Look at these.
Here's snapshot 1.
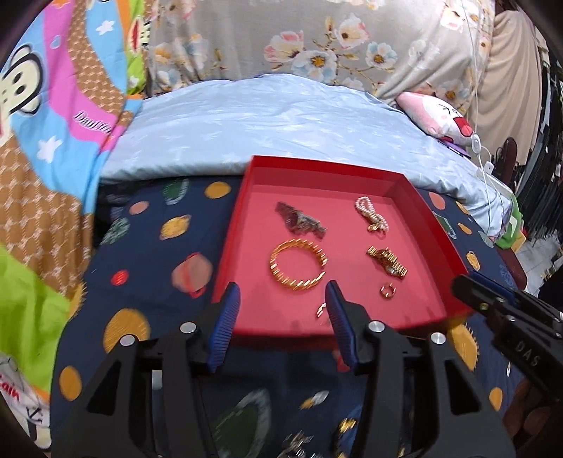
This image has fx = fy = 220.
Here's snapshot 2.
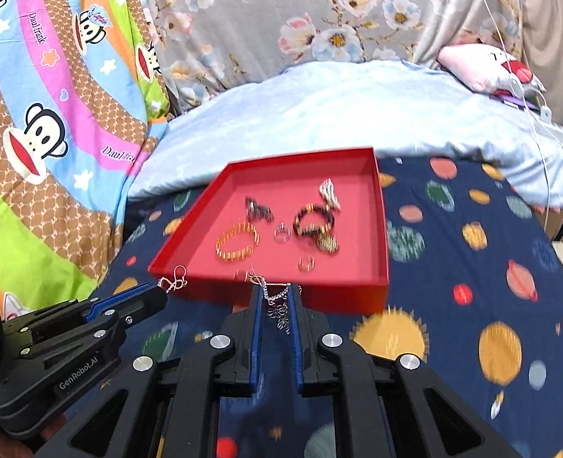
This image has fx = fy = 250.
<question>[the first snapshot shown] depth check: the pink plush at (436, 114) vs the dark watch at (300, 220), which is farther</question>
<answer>The pink plush.</answer>
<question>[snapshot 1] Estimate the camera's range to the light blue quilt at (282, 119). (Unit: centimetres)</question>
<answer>46.5 cm.</answer>
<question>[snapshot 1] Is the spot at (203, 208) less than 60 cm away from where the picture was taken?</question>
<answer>Yes.</answer>
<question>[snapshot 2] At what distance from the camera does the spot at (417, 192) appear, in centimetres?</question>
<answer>31.0 cm.</answer>
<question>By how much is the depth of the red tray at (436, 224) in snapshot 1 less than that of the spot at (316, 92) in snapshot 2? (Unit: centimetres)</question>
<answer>50.5 cm.</answer>
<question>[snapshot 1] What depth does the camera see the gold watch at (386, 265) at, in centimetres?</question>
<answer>22.2 cm.</answer>
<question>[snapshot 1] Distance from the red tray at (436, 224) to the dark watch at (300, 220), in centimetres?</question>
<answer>17.5 cm.</answer>
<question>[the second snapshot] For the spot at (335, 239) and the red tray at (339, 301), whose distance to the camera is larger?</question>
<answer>The spot at (335, 239).</answer>
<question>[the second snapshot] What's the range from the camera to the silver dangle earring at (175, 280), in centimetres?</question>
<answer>24.3 cm.</answer>
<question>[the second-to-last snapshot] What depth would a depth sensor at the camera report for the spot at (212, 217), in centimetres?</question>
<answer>26.5 cm.</answer>
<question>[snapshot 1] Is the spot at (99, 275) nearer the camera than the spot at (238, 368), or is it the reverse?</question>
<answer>The spot at (238, 368).</answer>
